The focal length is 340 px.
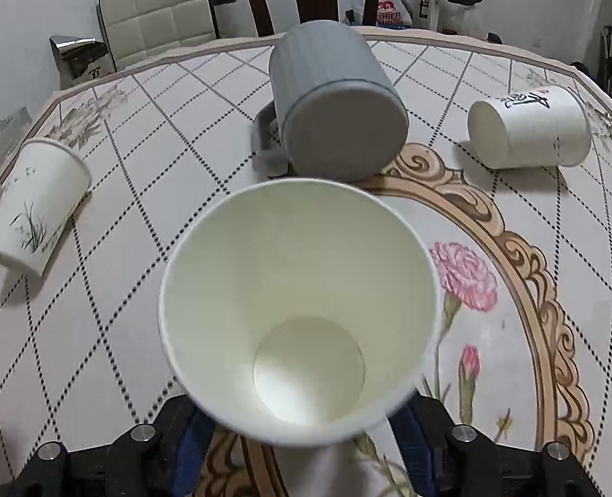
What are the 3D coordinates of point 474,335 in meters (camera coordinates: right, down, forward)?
(0.088, 0.043, 0.156)

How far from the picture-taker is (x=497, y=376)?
14.2cm

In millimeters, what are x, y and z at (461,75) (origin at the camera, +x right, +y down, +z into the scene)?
(175, -200, 319)

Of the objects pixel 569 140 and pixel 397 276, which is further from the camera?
pixel 569 140

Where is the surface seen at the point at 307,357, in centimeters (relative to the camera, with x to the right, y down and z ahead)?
(0.1, 4.8, 14.4)

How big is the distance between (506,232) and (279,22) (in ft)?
6.891

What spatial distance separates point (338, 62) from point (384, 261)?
0.132m

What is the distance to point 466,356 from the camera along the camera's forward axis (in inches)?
5.91

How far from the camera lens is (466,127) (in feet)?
0.844

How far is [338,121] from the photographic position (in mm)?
176

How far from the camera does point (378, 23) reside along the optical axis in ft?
4.848

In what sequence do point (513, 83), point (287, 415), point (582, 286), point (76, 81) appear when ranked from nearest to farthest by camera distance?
point (287, 415), point (582, 286), point (513, 83), point (76, 81)

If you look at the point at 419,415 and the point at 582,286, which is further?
the point at 582,286

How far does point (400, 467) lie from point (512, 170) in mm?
227

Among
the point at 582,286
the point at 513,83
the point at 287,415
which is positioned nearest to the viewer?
the point at 287,415

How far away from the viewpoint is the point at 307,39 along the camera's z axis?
0.195m

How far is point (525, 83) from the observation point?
0.325 m

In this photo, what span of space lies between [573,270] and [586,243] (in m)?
0.035

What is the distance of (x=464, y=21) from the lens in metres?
1.414

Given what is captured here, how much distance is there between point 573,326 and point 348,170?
17.2 cm

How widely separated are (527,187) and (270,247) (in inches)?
8.43

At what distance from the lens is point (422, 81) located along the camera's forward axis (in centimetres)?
30.7

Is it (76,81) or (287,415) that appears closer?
(287,415)
